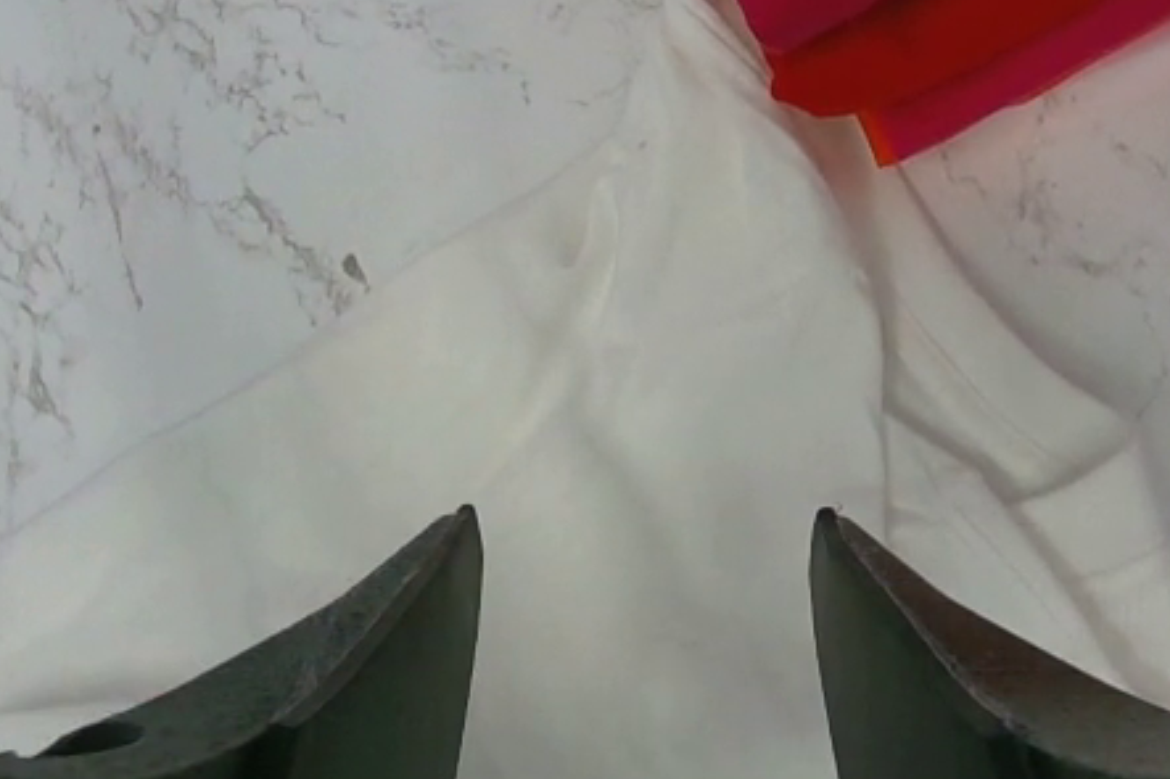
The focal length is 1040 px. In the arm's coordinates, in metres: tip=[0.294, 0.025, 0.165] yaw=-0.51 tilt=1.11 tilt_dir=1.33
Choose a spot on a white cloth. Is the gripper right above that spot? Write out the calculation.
White cloth: pixel (656, 363)
Where the gripper would land: (905, 563)
Offset right in the image ≈ -0.075 m
Offset up in the image ≈ 0.063 m
Image right, in the arm's axes = (cos(yaw), sin(yaw)) = (cos(-0.51), sin(-0.51)) = (0.873, -0.488)
Image up, in the arm's axes = (-sin(yaw), cos(yaw)) = (0.488, 0.873)
Move = offset right × image right + offset up × image up = -0.075 × (0.873, -0.488) + 0.063 × (0.488, 0.873) = (-0.035, 0.092) m
New position = tip + move = (0.294, 0.025) + (-0.035, 0.092) = (0.259, 0.117) m
Length of the move = √((-0.035)² + 0.092²) = 0.098 m
Lined up (within 0.02 m)? 0.098 ≥ 0.02, so no
